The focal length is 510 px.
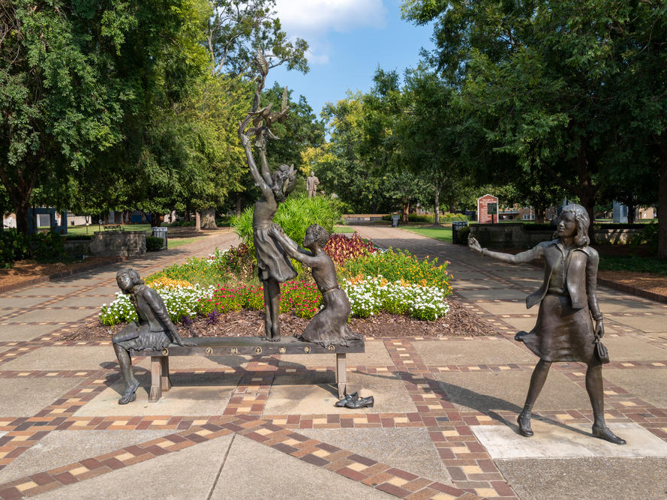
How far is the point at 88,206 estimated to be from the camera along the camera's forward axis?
1380 inches

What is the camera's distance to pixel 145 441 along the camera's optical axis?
4.44m

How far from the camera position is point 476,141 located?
16973 mm

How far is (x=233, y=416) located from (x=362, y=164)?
49419 millimetres

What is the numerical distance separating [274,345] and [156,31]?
12.5 m

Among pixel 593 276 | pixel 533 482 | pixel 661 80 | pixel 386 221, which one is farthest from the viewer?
pixel 386 221

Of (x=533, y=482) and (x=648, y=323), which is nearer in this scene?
(x=533, y=482)

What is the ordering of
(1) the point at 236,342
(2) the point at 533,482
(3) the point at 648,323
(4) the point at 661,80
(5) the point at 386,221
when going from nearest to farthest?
(2) the point at 533,482 < (1) the point at 236,342 < (3) the point at 648,323 < (4) the point at 661,80 < (5) the point at 386,221

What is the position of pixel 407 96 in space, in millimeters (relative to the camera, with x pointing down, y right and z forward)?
(-6413, 3093, 21312)

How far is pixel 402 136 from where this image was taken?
21.0m

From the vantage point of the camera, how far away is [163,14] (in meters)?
14.7

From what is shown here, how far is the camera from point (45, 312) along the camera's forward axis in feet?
34.3

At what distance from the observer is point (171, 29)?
15.5 meters

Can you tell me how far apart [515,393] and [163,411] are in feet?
12.3

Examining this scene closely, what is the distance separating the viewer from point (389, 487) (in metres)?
3.67

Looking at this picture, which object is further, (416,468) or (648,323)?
(648,323)

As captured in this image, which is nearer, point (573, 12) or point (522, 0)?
point (573, 12)

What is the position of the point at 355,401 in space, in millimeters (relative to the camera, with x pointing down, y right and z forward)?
(1551, 222, 5217)

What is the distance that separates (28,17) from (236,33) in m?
36.7

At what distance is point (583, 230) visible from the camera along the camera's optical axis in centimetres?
438

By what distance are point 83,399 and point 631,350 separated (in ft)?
23.5

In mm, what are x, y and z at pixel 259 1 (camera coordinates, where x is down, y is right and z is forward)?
(-22210, -6564, 45268)

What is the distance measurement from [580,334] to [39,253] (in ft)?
63.2
